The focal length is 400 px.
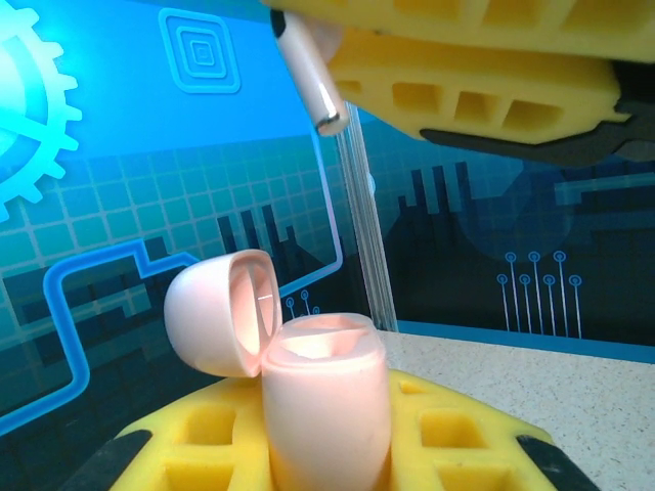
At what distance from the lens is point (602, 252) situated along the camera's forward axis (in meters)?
0.576

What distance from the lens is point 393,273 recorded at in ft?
2.725

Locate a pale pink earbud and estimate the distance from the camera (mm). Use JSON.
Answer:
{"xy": [312, 72], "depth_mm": 63}

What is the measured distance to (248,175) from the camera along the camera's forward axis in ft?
2.078

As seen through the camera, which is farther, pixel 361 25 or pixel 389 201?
pixel 389 201

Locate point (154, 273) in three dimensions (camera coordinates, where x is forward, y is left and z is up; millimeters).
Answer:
(517, 226, -37)

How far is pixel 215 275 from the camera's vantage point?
0.067 m

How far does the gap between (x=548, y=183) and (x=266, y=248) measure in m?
0.448

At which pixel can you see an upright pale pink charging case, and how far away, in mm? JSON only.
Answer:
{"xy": [325, 393], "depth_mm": 54}

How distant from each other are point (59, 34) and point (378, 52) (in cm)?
53.2

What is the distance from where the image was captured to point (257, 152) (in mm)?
649

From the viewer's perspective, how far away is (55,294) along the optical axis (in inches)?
17.14

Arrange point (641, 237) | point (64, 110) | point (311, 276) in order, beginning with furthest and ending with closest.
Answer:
point (311, 276), point (641, 237), point (64, 110)

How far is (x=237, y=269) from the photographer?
0.074 m

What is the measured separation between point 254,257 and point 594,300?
2.207 ft

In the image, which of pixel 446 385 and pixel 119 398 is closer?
pixel 119 398

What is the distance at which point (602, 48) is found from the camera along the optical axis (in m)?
0.056

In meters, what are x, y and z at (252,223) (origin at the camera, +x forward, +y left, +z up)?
(0.636, 0.120, 0.034)

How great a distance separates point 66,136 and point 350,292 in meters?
0.542
